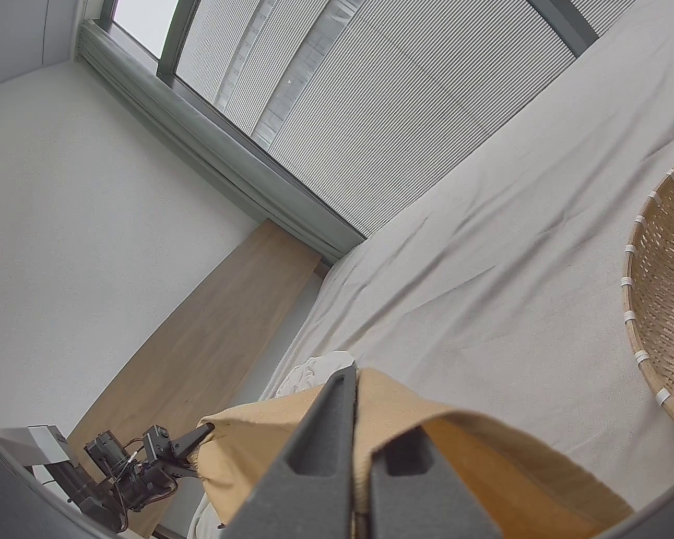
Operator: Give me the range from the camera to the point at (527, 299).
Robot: 324 millimeters.
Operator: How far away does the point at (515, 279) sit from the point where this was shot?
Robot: 363 millimeters.
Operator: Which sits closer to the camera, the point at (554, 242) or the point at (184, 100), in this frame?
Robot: The point at (554, 242).
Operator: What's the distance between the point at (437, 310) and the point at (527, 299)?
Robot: 186 millimeters.
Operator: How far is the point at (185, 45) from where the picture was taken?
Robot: 1133 millimeters.
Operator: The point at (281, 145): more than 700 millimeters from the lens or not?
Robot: Yes.
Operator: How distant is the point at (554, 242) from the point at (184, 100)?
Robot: 1697 millimeters.
